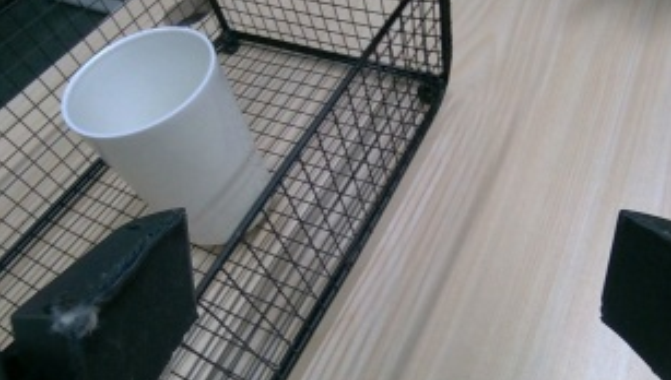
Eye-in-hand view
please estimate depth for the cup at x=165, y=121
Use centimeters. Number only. 19.7
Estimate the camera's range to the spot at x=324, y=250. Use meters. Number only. 0.273
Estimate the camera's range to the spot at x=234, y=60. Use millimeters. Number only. 400
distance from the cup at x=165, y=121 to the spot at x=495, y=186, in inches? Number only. 7.3
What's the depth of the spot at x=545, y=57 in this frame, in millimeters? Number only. 335
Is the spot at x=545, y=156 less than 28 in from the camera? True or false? true
